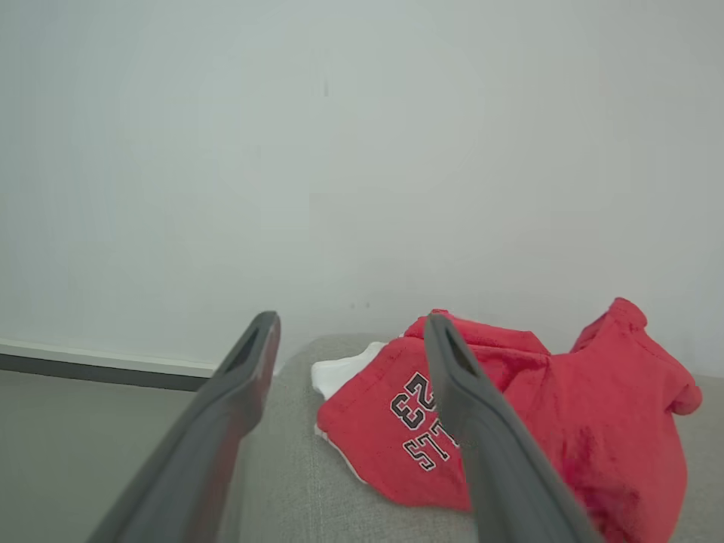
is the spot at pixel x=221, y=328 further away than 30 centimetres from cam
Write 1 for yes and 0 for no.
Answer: 1
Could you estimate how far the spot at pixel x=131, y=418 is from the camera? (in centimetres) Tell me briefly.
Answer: The spot at pixel x=131, y=418 has a depth from the camera of 63.3 centimetres.
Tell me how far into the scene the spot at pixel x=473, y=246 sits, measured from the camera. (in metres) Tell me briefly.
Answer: From the lens, the spot at pixel x=473, y=246 is about 0.685 metres away.
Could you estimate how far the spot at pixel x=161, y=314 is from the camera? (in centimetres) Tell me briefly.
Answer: In camera coordinates, the spot at pixel x=161, y=314 has a depth of 65.1 centimetres.
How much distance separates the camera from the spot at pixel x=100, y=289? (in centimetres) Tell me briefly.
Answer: The estimated depth of the spot at pixel x=100, y=289 from the camera is 61.6 centimetres.
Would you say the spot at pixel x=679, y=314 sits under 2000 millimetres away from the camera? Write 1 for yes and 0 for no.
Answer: 1
